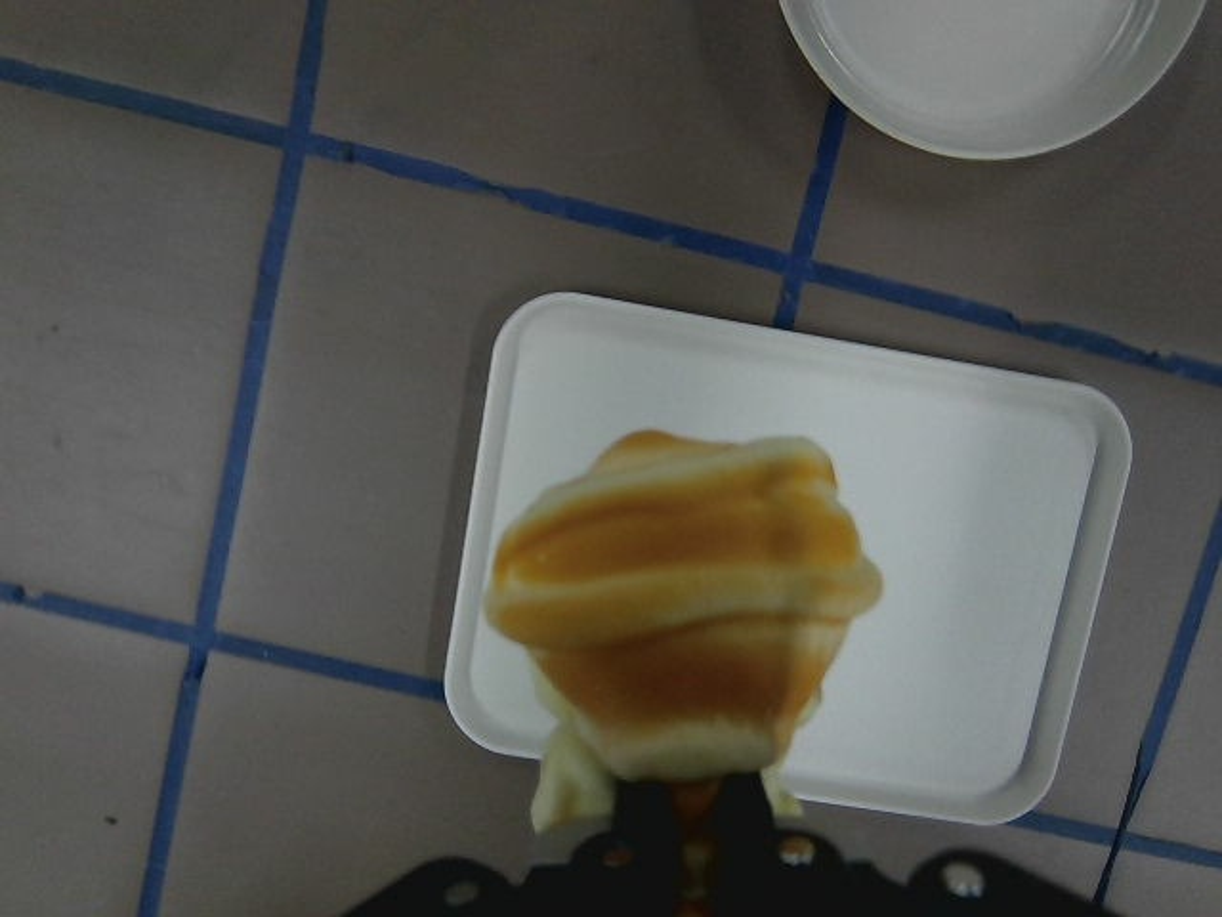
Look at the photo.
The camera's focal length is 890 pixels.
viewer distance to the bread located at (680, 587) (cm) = 12.7
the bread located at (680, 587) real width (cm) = 5.2
